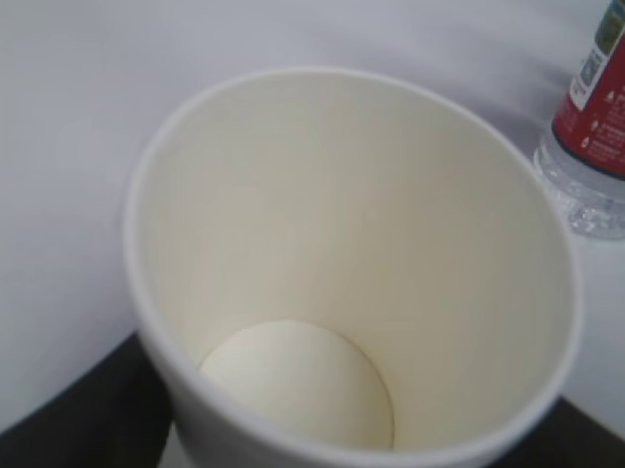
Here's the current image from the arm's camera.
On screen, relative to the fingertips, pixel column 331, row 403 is lower.
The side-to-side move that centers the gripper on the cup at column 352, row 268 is 1.0 centimetres to the right.
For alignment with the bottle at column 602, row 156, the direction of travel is right.
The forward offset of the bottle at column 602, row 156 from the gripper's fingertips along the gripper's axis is 11.4 centimetres.
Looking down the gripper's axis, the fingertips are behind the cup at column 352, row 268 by 2.6 centimetres.
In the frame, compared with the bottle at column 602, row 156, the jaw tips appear lower.
